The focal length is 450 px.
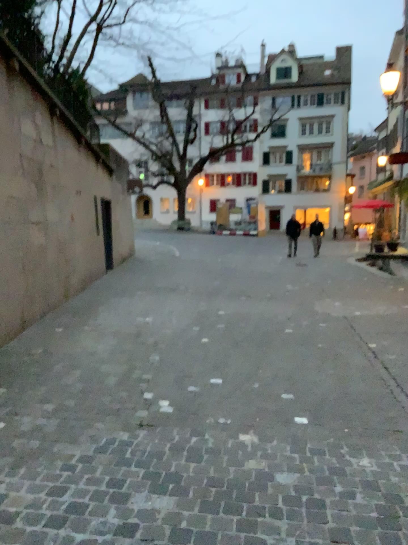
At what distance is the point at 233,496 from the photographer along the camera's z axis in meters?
2.24

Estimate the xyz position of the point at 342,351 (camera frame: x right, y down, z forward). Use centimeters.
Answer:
(143, 87, 467)

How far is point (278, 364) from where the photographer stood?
425cm

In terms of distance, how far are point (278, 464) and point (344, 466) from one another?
37 centimetres

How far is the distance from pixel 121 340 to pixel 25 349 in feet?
3.09

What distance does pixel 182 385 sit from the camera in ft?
12.0

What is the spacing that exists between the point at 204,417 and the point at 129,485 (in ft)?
2.92

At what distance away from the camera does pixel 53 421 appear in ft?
9.71

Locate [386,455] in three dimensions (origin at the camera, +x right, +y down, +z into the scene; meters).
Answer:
(1.08, 1.11, 2.66)

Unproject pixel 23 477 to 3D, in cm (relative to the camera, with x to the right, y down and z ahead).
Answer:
(-93, 108, 234)

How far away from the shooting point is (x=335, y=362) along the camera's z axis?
14.3 ft

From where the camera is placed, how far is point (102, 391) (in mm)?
3457

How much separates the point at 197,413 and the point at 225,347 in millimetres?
1598

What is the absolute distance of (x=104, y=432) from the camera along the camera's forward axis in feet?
9.30

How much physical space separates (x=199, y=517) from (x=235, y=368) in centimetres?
206

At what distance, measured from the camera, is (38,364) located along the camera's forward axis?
4039 mm

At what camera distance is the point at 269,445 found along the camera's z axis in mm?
2742
